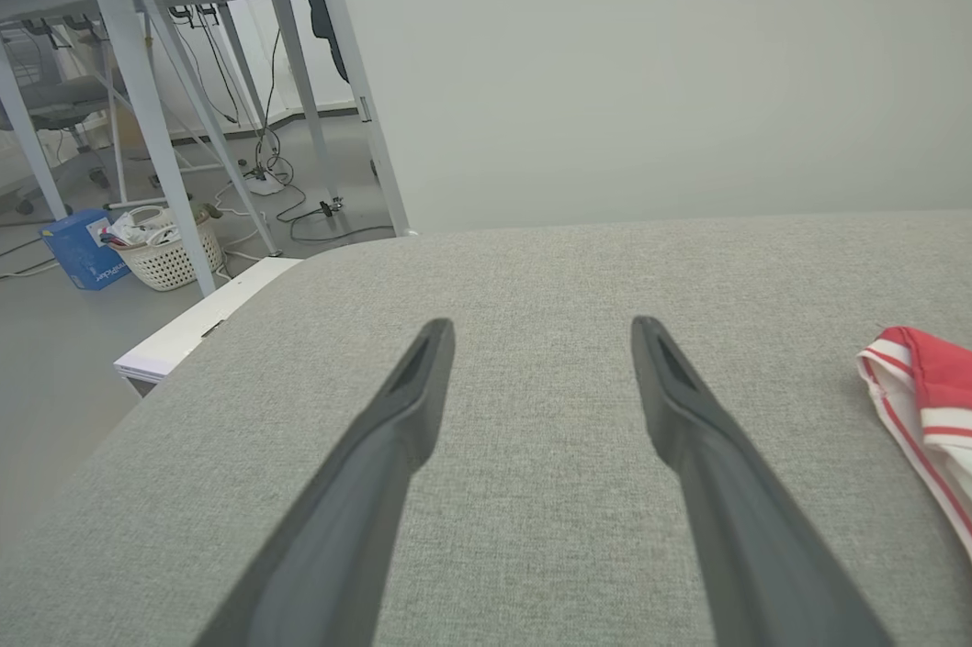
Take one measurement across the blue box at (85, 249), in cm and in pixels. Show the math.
Real size ≈ 21.9 cm
Edge pixels: (70, 215), (102, 286)
Apparent size = sqrt((102 - 70)^2 + (286 - 215)^2) = 78 px
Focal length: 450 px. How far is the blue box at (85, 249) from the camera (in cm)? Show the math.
Distance from the camera = focal length * real size / apparent size = 450 * 21.9 / 78 = 126.3 cm
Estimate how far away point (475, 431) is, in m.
0.24
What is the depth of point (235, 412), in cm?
27.9
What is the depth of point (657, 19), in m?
0.52
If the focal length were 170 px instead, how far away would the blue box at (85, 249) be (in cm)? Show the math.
Distance from the camera = focal length * real size / apparent size = 170 * 21.9 / 78 = 47.7 cm
